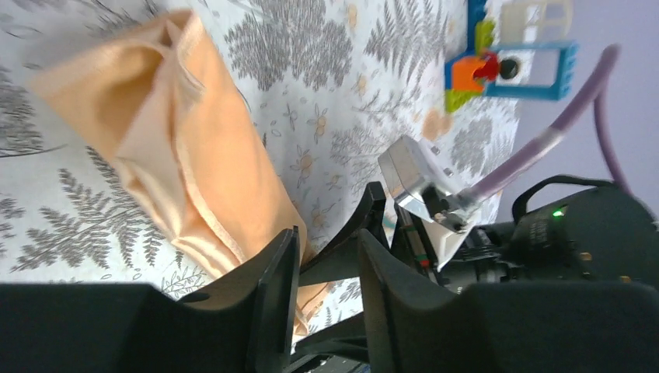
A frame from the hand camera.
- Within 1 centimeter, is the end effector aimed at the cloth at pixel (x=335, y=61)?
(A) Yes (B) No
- (B)
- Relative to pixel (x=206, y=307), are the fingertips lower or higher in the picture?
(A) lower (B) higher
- (B)
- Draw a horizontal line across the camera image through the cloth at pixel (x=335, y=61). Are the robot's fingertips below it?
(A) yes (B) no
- (A)
